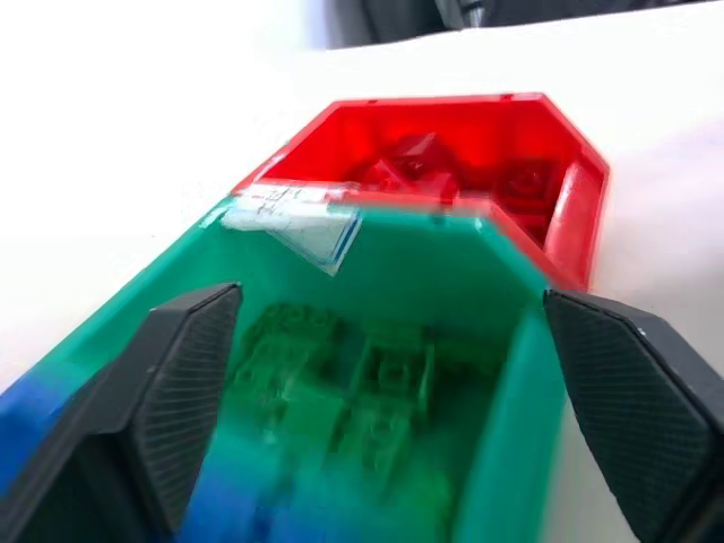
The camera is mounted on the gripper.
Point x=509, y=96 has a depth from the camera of 9.7 in.
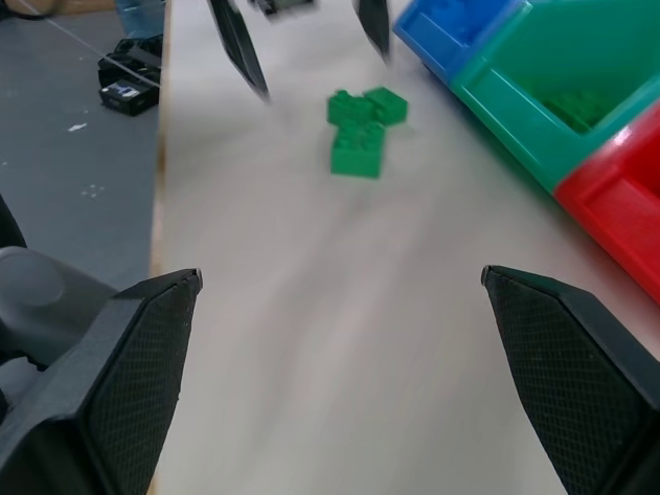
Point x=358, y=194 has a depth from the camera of 10.0 in.
